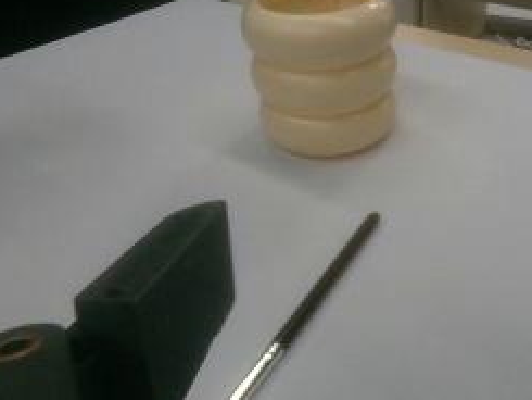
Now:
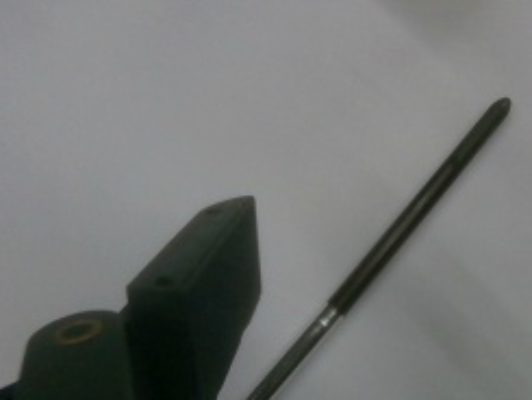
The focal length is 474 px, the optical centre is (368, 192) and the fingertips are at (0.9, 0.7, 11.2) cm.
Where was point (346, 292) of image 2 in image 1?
[287, 328]
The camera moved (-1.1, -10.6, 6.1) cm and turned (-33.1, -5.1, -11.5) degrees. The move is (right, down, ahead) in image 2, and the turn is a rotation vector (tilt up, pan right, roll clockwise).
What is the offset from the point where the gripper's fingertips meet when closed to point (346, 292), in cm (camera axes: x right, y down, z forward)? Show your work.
Same point in image 1: (287, 328)
Lens distortion: small
Without the rotation = (287, 328) rotated by (33.1, 5.1, 11.5) degrees = (333, 33)
Disparity in y = 33 - 292 = -259 px
Pixels from centre = 33 - 192 = -159 px
Depth = (focal length * move down - pixels from centre * move ahead) / disparity = (474 * (-10.6) - (-159) * 6.1) / (-259) = (-5024.4 - (-969.9)) / (-259) = -4054.5 / (-259) = 15.7 cm
Right of the camera = (x - centre x) * depth / focal length = (346 - 368) * 15.7 / 474 = -0.7 cm
Down from the camera = (y - centre y) * depth / focal length = (292 - 192) * 15.7 / 474 = 3.3 cm
Offset = (right, down, depth) - fingertips = (-0.7, 3.3, 15.7) - (0.9, 0.7, 11.2) = (-1.6, 2.6, 4.5) cm
Between the fingers? no
